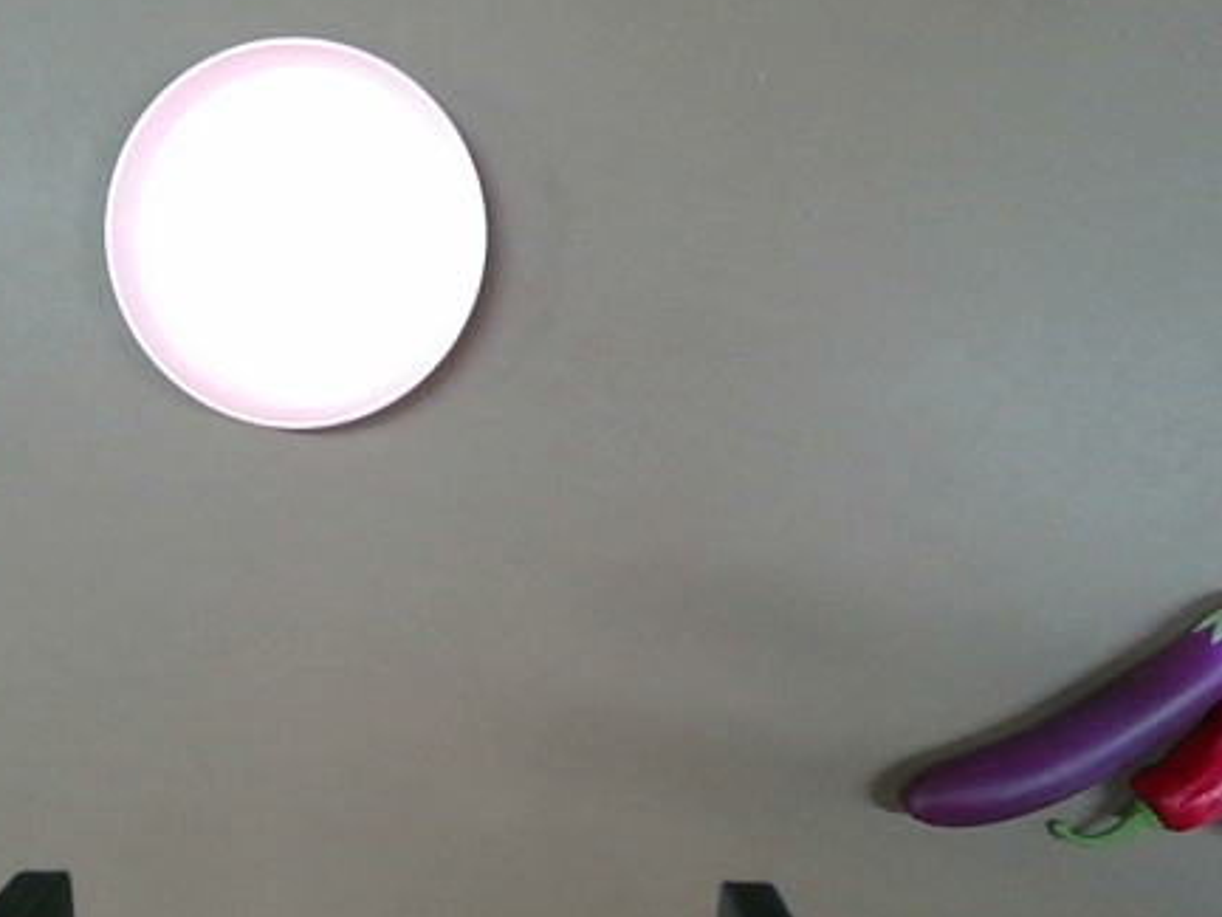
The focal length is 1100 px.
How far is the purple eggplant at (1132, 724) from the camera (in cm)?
56.4
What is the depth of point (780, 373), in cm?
59.4
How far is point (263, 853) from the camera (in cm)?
63.2
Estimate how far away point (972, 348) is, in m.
0.591
